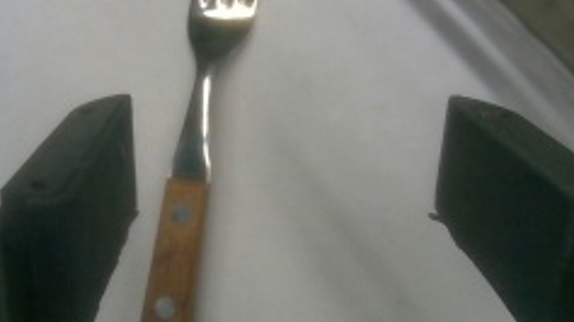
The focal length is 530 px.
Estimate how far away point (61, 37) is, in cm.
19.5
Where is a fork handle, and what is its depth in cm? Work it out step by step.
Location: (165, 320)
Edges: (148, 279), (196, 287)
Apparent size = √((196 − 148)² + (287 − 279)²) = 49 px
True size ≈ 1.4 cm
Distance from the camera = focal length × true size ÷ apparent size = 530 × 1.4 ÷ 49 = 15.1 cm
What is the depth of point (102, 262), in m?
0.082
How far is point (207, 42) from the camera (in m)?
0.185
